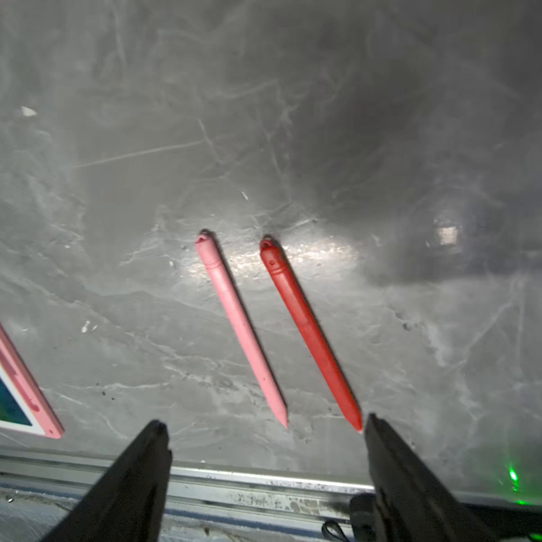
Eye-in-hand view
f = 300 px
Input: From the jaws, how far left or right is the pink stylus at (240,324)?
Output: 0.2 in to the left
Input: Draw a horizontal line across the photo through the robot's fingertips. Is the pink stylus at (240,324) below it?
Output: no
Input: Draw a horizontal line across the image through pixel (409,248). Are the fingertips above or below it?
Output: below
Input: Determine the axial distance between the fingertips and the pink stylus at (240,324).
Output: 2.5 in
